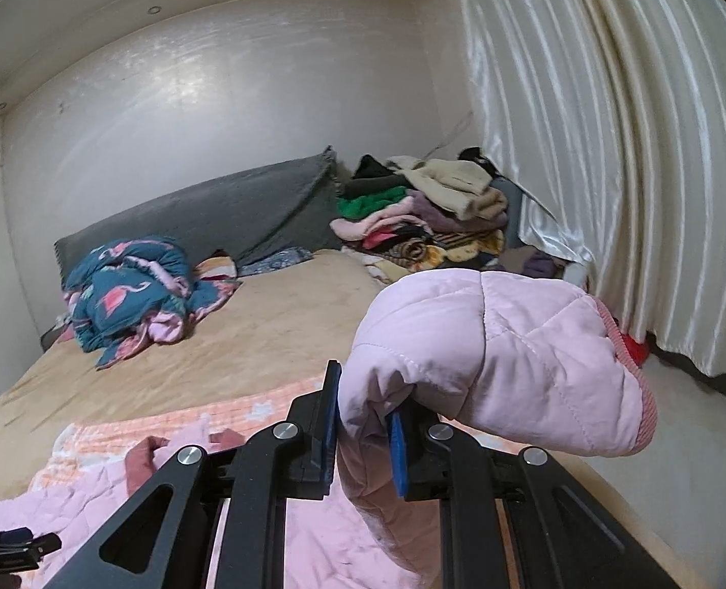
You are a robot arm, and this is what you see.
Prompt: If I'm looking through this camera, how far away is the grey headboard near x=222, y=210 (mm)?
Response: 1782 mm

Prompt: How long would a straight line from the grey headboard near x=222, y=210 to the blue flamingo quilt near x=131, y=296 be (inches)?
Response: 38.0 in

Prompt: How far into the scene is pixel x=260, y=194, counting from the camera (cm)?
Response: 182.6 cm

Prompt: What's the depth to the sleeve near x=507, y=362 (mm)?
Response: 91 mm

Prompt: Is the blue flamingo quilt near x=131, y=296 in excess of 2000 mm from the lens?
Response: no

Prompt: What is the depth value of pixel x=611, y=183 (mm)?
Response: 890 mm

